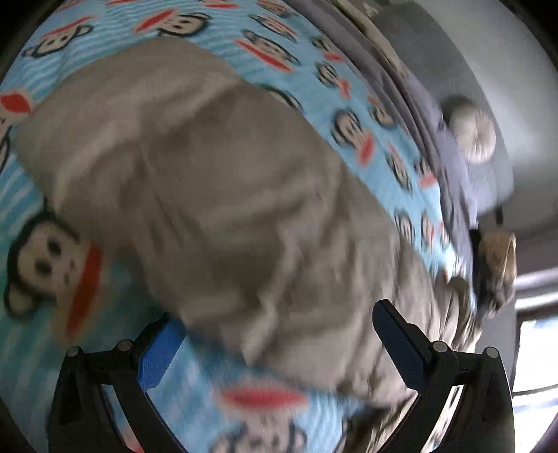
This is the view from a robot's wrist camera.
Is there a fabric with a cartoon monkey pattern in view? Yes, there is.
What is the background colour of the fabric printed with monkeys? Light blue
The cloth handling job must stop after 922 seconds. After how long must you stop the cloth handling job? You must stop after 922 seconds.
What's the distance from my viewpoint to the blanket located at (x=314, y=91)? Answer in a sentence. The camera sees the blanket located at (x=314, y=91) at a depth of 186 millimeters.
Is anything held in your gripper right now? No, your gripper's fingers are apart and don't appear to be holding anything.
